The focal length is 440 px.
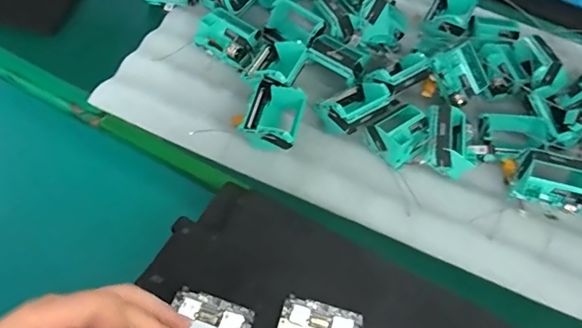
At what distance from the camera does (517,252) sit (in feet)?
1.506

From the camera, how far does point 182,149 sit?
1.575ft

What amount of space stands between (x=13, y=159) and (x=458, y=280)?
1.663 feet

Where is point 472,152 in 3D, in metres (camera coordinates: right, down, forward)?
(0.199, -0.012, 0.481)

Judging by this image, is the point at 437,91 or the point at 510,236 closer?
the point at 510,236

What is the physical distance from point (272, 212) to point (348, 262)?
85 mm

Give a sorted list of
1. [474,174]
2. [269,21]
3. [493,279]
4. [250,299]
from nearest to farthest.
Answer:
[250,299], [493,279], [474,174], [269,21]

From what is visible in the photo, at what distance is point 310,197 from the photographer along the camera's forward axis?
0.472 metres

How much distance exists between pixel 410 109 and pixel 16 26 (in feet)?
1.551

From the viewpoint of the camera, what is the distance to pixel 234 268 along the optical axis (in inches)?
14.91

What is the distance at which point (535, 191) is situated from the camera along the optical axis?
45.1 cm

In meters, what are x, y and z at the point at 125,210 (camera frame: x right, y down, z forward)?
(-0.204, 0.058, 0.540)

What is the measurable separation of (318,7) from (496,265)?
0.368 metres

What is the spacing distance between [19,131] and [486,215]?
0.530 metres

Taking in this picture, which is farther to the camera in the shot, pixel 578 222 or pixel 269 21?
pixel 269 21

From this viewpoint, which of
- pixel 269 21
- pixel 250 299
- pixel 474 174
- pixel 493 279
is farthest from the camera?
pixel 269 21

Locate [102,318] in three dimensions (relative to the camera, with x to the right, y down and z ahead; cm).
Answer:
(-10.6, 8.8, 24.8)

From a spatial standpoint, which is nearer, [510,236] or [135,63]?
[510,236]

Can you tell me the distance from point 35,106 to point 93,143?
0.242 ft

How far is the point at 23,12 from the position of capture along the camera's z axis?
531mm

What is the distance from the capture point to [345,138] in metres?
0.506

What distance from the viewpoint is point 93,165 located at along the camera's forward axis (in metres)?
0.530

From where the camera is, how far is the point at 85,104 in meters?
0.480
